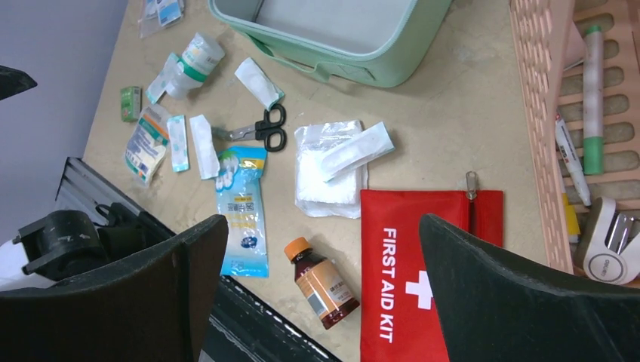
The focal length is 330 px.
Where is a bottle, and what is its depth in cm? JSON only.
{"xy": [332, 301], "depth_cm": 33.5}
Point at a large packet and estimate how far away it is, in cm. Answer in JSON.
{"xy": [243, 160], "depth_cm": 43.4}
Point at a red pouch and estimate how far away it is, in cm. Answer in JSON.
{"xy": [401, 335], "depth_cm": 32.4}
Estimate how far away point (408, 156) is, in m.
0.35
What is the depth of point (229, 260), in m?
0.45
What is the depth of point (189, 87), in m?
0.48
